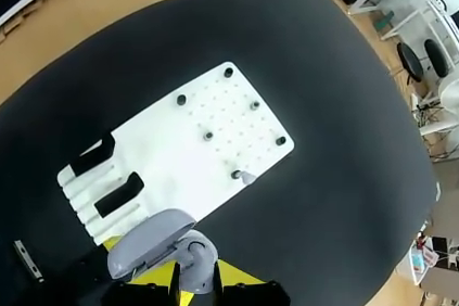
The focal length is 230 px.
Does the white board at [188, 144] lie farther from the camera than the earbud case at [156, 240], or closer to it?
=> Farther.
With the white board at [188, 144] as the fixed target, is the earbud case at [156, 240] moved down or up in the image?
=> Up.
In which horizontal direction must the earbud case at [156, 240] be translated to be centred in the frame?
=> Right.
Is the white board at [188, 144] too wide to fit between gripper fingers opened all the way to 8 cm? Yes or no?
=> Yes.
